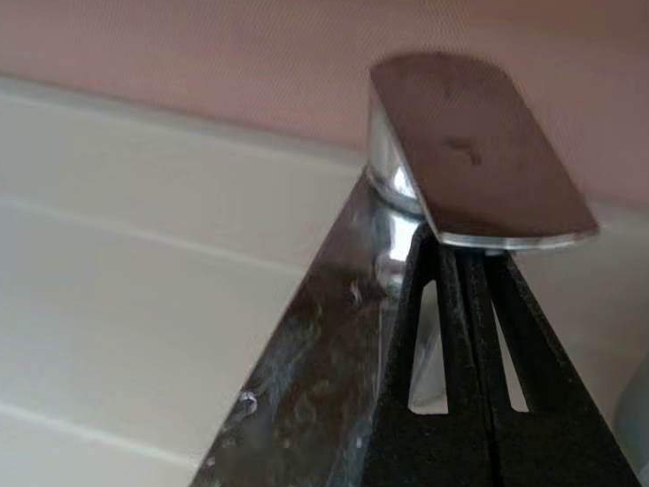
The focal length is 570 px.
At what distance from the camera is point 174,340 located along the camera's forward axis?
30.2cm

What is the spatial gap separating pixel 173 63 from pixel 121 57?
0.028m

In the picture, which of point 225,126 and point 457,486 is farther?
point 225,126

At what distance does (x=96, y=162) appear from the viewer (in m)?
0.332

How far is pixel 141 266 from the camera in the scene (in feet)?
1.115

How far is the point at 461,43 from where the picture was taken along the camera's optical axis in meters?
0.220

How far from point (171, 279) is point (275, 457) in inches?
8.52

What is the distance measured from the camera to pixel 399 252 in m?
0.164

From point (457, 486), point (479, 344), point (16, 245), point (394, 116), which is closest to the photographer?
point (457, 486)

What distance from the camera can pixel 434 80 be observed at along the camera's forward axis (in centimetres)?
15.7

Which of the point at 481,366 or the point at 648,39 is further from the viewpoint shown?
the point at 648,39

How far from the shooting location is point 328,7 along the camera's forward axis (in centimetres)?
23.2

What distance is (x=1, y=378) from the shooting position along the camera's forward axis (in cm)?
29.6

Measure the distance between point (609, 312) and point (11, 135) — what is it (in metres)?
0.330

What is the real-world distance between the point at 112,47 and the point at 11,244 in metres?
0.141

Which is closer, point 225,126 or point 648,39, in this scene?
point 648,39

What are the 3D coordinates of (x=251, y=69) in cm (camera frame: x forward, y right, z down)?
(26.8, -3.2, -7.8)

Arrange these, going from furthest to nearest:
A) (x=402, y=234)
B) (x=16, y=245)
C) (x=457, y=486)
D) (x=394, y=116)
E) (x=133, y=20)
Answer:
(x=16, y=245)
(x=133, y=20)
(x=402, y=234)
(x=394, y=116)
(x=457, y=486)

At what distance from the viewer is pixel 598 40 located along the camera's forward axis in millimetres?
197

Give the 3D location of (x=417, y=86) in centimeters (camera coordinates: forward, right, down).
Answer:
(15.5, 2.6, -4.3)

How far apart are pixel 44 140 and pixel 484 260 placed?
0.963ft

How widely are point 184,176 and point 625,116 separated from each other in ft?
0.710

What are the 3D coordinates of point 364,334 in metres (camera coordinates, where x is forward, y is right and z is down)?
(0.149, 0.011, 0.024)
